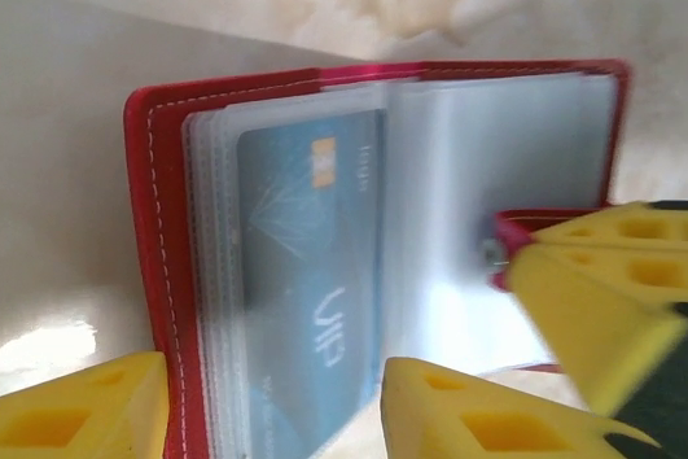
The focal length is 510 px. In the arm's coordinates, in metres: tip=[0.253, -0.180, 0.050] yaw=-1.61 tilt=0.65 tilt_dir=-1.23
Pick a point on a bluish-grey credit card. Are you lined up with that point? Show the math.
Bluish-grey credit card: at (307, 254)
Spot straight below the gripper: (240, 349)
Offset right in the image: about 0.019 m
Offset up in the image: about 0.016 m
Image right, in the arm's axes = (cos(yaw), sin(yaw)) = (cos(-1.61), sin(-1.61)) = (-0.039, -0.999)
Image up, in the arm's axes = (-sin(yaw), cos(yaw)) = (0.999, -0.039)
Move = offset right * image right + offset up * image up = 0.019 * (-0.039, -0.999) + 0.016 * (0.999, -0.039) = (0.015, -0.020) m
Target = tip + move = (0.253, -0.180) + (0.015, -0.020) = (0.268, -0.200) m
Length of the move = sqrt(0.015^2 + (-0.020)^2) = 0.025 m
Lined up (within 0.02 m)? 0.025 >= 0.02, so no
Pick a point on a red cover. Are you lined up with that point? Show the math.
Red cover: at (158, 267)
Spot straight below the gripper: (240, 349)
Offset right in the image: about -0.017 m
Offset up in the image: about 0.021 m
Image right, in the arm's axes = (cos(yaw), sin(yaw)) = (cos(-1.61), sin(-1.61)) = (-0.039, -0.999)
Image up, in the arm's axes = (-sin(yaw), cos(yaw)) = (0.999, -0.039)
Move = offset right * image right + offset up * image up = -0.017 * (-0.039, -0.999) + 0.021 * (0.999, -0.039) = (0.022, 0.016) m
Target = tip + move = (0.253, -0.180) + (0.022, 0.016) = (0.275, -0.164) m
Length of the move = sqrt(0.022^2 + 0.016^2) = 0.027 m
Lined up (within 0.02 m)? 0.027 >= 0.02, so no
